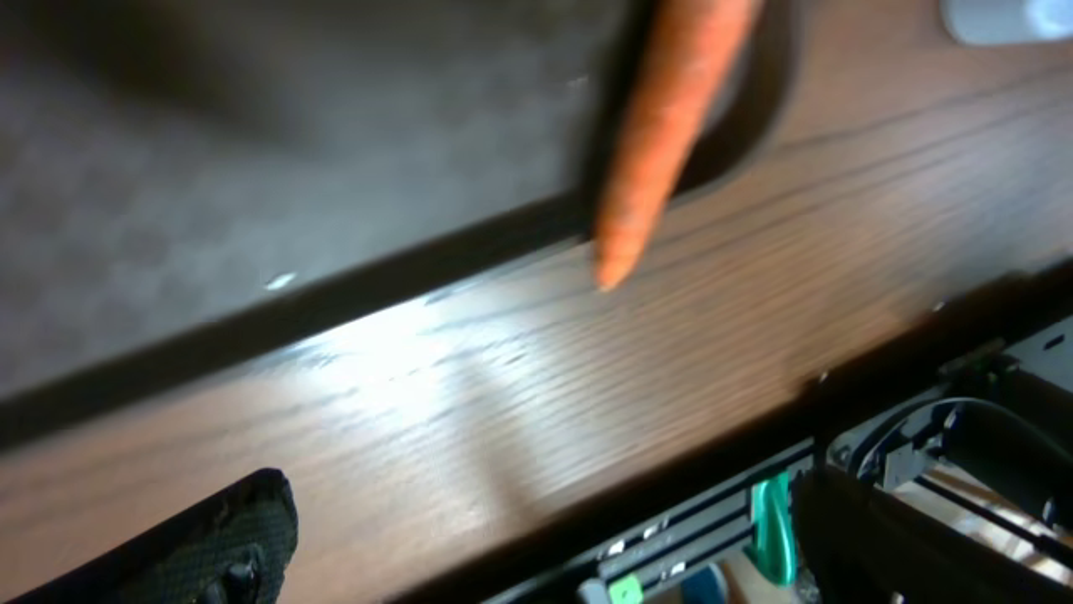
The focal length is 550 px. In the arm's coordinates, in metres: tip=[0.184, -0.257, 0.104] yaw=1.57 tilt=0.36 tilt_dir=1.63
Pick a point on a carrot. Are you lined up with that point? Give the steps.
Carrot: pixel (701, 27)
Going straight down, the gripper lands at: (434, 285)
Gap right in the picture: about 0.080 m
Gap up in the picture: about 0.077 m
Picture right, in the arm's axes = (cos(yaw), sin(yaw)) = (cos(1.57), sin(1.57)) = (0.001, 1.000)
Picture up, in the arm's axes = (-sin(yaw), cos(yaw)) = (-1.000, 0.001)
Move = gap right * picture right + gap up * picture up = 0.080 * (0.001, 1.000) + 0.077 * (-1.000, 0.001) = (-0.077, 0.080) m
New position = tip + move = (0.184, -0.257) + (-0.077, 0.080) = (0.107, -0.177) m
Distance to move = sqrt((-0.077)^2 + 0.080^2) = 0.111 m
Lined up (within 0.02 m)? 0.111 >= 0.02, so no
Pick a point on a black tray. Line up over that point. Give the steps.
Black tray: pixel (280, 160)
Going straight down, the gripper lands at: (434, 285)
Gap right in the picture: about -0.040 m
Gap up in the picture: about 0.041 m
Picture right, in the arm's axes = (cos(yaw), sin(yaw)) = (cos(1.57), sin(1.57)) = (0.001, 1.000)
Picture up, in the arm's axes = (-sin(yaw), cos(yaw)) = (-1.000, 0.001)
Move = gap right * picture right + gap up * picture up = -0.040 * (0.001, 1.000) + 0.041 * (-1.000, 0.001) = (-0.041, -0.040) m
New position = tip + move = (0.184, -0.257) + (-0.041, -0.040) = (0.143, -0.297) m
Distance to move = sqrt((-0.041)^2 + (-0.040)^2) = 0.057 m
Lined up before moving (within 0.02 m)? 0.057 >= 0.02, so no
